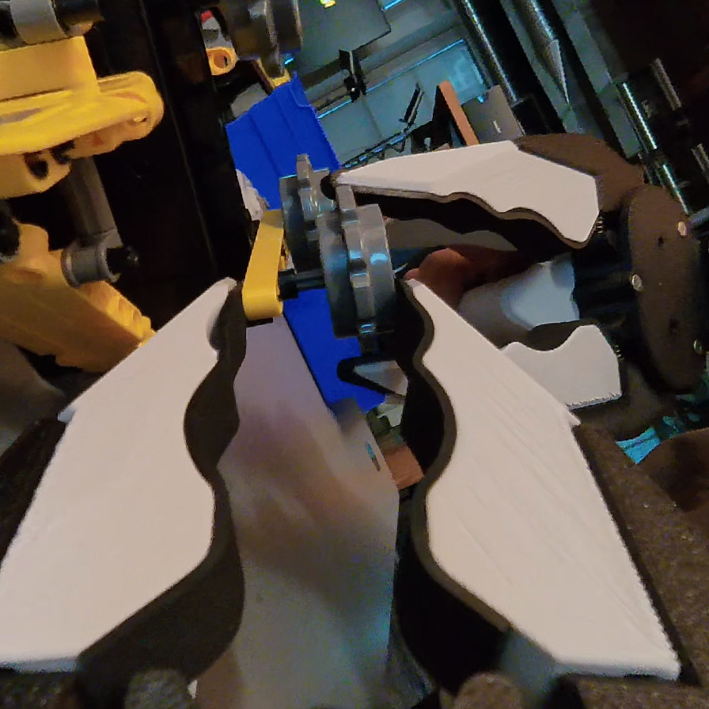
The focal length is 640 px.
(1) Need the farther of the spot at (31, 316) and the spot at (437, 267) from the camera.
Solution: The spot at (437, 267).
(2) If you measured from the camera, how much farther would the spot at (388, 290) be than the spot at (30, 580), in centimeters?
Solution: 7.1 centimeters.
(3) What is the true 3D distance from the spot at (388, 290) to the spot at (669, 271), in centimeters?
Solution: 13.5 centimeters.
